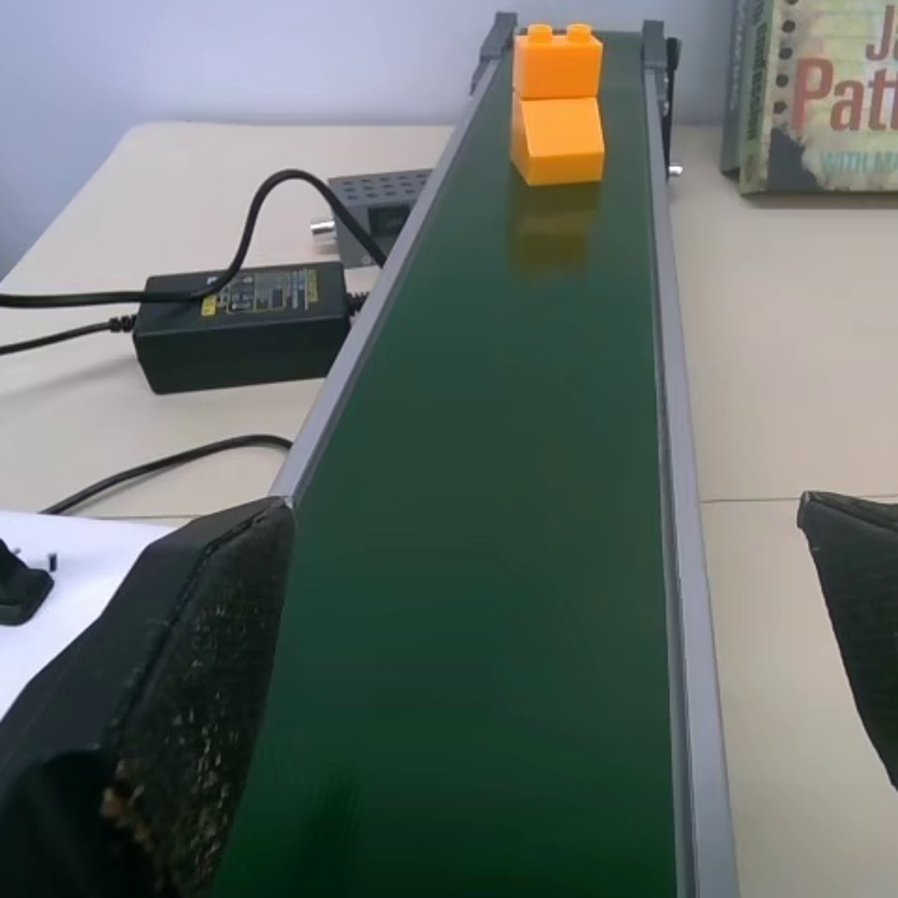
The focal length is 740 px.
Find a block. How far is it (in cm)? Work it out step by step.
Location: (558, 66)
Edge pixels: (513, 62), (601, 62)
Span in the image = 601 − 513 = 88 px
Real span ≈ 3.5 cm
Distance = focal length × real span / span in the image = 740 × 3.5 / 88 = 29.4 cm
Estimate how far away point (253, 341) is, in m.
0.32
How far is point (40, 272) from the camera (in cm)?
41.4
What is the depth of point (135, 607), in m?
0.07
